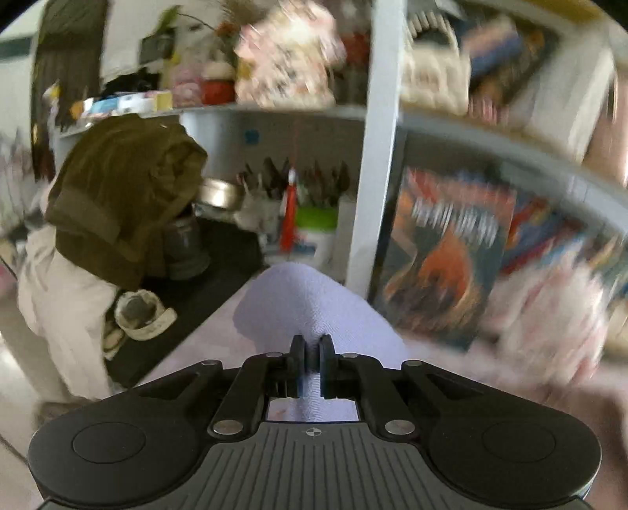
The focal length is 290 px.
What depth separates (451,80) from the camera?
0.991 ft

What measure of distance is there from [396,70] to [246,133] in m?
0.521

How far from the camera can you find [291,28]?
313mm

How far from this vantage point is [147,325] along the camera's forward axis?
31.6 cm

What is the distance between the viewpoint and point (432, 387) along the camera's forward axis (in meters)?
0.075

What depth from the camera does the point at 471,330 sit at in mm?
366

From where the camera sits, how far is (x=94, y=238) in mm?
326

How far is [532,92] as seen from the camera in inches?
11.24

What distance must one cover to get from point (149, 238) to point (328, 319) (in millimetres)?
321

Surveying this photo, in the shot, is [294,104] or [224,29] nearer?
[294,104]

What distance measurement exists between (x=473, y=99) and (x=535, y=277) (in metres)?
0.276

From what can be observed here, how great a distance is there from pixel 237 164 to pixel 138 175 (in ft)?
1.289

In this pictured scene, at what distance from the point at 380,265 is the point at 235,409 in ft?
1.320

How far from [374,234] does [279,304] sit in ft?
0.918

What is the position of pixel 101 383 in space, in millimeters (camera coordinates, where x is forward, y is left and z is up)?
(286, 278, -148)

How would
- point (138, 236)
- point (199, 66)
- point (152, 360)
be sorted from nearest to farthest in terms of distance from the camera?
point (152, 360), point (138, 236), point (199, 66)

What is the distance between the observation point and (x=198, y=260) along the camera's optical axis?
0.417 m

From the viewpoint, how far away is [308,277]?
179 millimetres

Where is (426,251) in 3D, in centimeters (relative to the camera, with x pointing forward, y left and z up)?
(38.6, -15.5, 2.6)

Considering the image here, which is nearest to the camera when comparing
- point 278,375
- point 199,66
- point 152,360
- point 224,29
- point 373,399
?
point 373,399

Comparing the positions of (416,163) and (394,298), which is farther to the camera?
(416,163)

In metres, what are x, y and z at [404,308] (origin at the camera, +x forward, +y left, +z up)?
(0.414, -0.132, -0.055)

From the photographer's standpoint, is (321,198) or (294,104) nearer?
(294,104)
